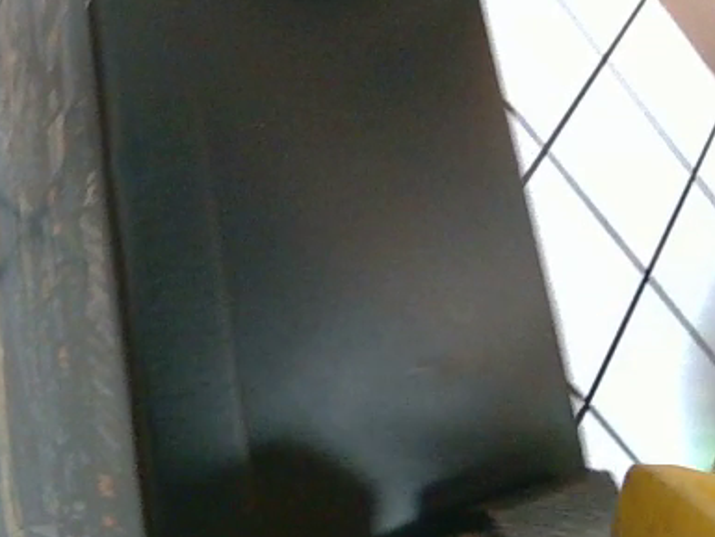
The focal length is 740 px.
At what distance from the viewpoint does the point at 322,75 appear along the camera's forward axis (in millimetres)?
121

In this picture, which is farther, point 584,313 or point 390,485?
point 584,313

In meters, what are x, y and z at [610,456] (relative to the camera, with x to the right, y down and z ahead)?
(0.131, 0.098, 0.406)

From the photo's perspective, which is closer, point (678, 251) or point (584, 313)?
point (584, 313)

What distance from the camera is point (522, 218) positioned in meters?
0.14

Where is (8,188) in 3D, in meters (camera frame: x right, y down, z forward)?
(-0.070, -0.016, 0.141)

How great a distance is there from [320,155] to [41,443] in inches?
2.85

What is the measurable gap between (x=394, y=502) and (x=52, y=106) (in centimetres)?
8.2

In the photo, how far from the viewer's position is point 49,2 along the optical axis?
11.3 cm

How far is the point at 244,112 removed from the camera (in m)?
0.11

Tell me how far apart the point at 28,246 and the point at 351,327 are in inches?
2.48

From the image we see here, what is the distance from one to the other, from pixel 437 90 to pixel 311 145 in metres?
0.03

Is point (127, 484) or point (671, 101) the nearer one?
point (127, 484)

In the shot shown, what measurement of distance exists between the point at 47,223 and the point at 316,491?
0.203 feet

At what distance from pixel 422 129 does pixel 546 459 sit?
6.1 centimetres

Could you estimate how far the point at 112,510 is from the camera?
10.0 cm

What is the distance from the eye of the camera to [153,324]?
0.10m

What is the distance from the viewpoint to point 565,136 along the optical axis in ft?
1.45

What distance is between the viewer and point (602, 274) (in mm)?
434

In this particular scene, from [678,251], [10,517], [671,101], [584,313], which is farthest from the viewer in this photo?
[671,101]

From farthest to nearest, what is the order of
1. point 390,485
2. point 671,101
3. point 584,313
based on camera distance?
point 671,101 > point 584,313 > point 390,485

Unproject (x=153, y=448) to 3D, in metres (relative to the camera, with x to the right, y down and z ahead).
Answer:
(-0.026, 0.023, 0.093)

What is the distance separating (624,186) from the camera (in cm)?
46.5
